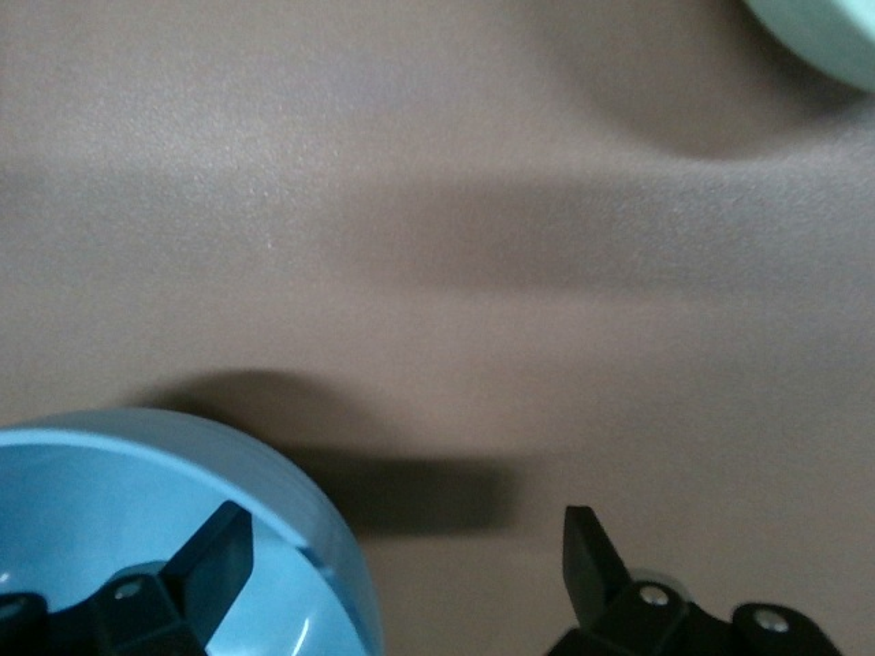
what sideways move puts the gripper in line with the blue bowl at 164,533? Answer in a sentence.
I'd say 0.078 m to the left.
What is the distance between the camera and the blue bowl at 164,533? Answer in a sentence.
I'd say 0.167 m.
